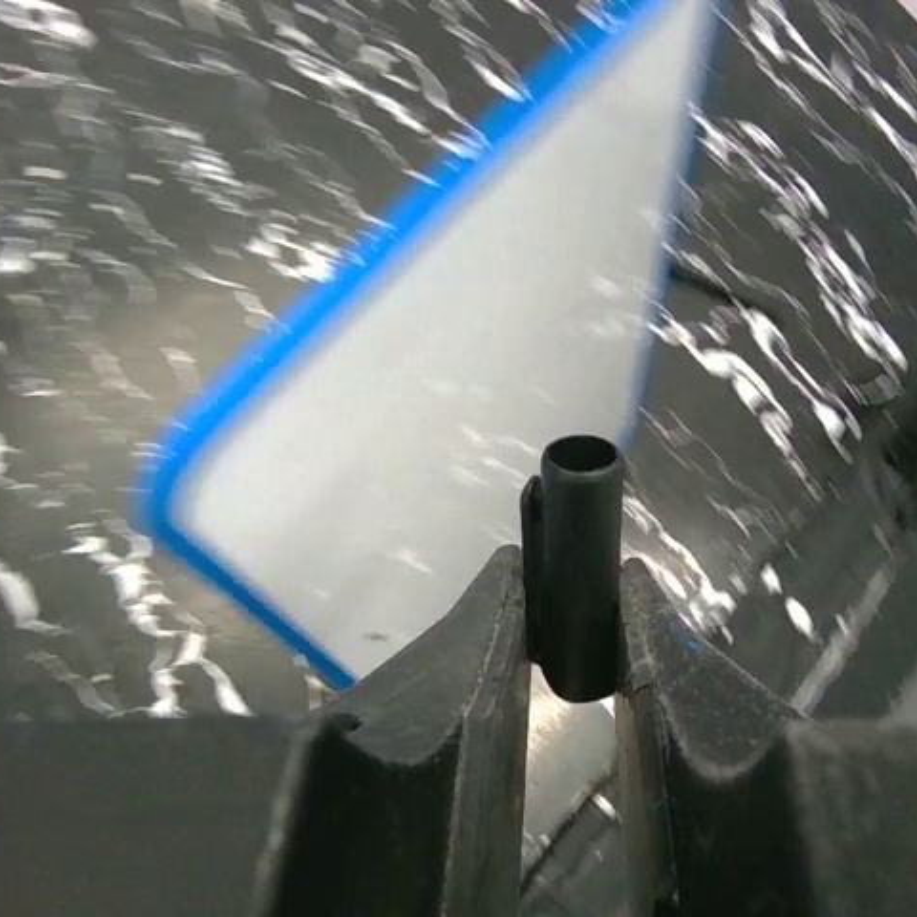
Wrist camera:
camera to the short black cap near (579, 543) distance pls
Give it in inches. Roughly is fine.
~5 inches
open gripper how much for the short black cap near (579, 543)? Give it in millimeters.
~14 millimeters
